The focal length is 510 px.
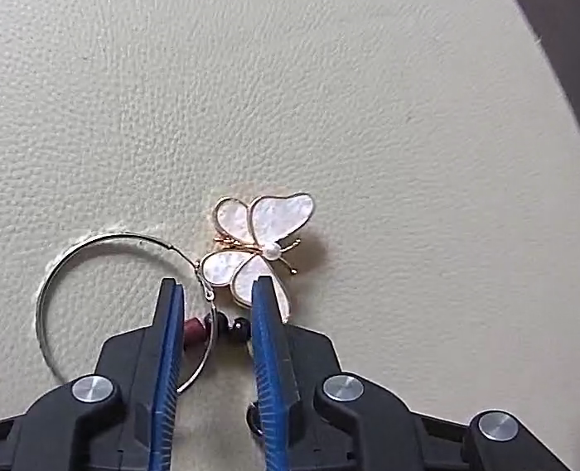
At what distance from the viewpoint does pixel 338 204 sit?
0.170m

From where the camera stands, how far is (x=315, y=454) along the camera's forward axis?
0.242ft

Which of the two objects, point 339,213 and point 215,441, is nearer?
point 215,441

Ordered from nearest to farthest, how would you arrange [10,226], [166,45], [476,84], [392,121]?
1. [10,226]
2. [166,45]
3. [392,121]
4. [476,84]

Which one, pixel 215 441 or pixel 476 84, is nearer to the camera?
pixel 215 441

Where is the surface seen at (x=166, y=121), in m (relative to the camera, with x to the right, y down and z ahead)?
(-0.038, -0.035, 0.152)

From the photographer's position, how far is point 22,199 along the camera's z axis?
0.131 meters

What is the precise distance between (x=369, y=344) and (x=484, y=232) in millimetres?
67

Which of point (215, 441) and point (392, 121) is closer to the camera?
point (215, 441)

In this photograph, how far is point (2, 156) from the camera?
0.425ft

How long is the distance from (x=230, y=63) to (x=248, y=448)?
12.5 cm

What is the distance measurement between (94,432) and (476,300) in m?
0.154

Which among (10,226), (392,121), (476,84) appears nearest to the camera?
(10,226)

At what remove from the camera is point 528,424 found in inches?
7.53

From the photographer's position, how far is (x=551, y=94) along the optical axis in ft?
0.733

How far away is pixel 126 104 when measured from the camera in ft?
0.481

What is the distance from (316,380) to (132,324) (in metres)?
0.070

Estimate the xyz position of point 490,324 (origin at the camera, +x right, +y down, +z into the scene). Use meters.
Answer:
(0.079, 0.036, 0.189)

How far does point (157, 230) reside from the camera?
14.6 centimetres

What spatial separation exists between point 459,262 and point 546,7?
1.717ft

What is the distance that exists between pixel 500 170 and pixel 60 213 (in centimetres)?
17.0

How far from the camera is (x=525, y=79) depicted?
0.715ft

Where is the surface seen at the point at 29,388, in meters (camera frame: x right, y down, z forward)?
(-0.071, 0.045, 0.125)
